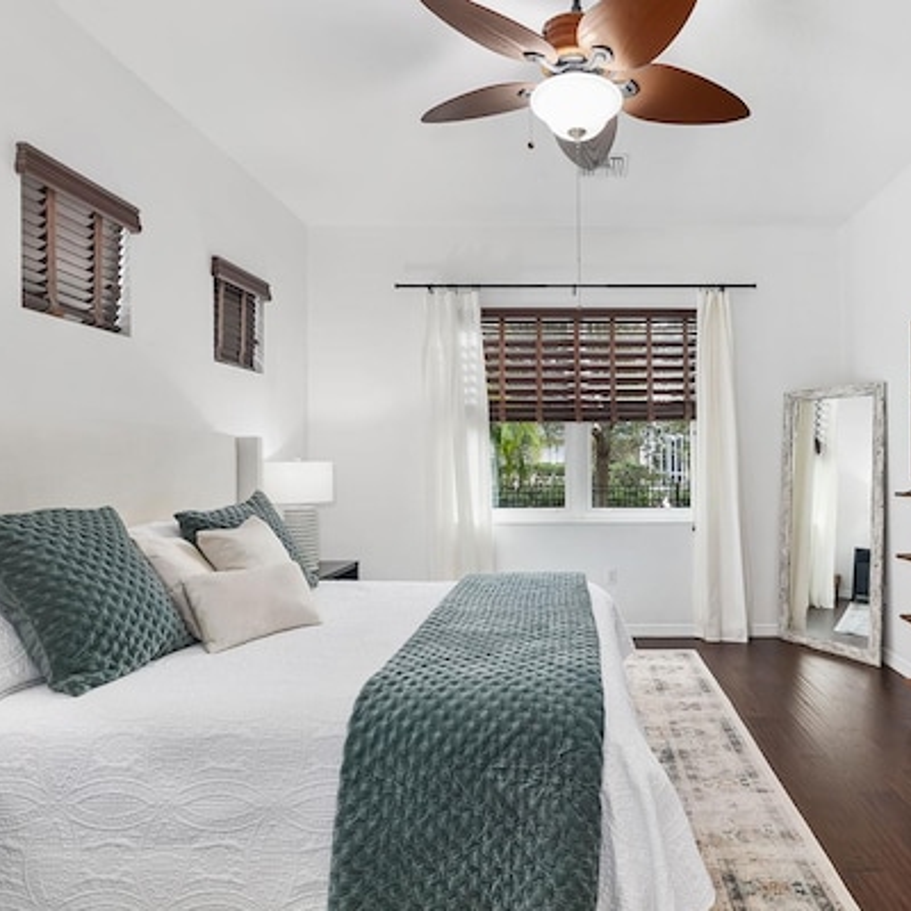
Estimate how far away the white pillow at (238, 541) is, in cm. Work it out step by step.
Opposite edges: (202, 555), (278, 537)
Real size ≈ 26.1 cm
Apparent size = √((278 − 202)² + (555 − 537)²) = 78 px
Focal length ≈ 800 px
Depth = focal length × real size ÷ apparent size = 800 × 26.1 ÷ 78 = 267.7 cm
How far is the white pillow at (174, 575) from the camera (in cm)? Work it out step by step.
Opposite edges: (132, 526), (204, 642)
Real size ≈ 41.4 cm
Apparent size = √((204 − 132)² + (642 − 526)²) = 137 px
Depth = focal length × real size ÷ apparent size = 800 × 41.4 ÷ 137 = 241.8 cm
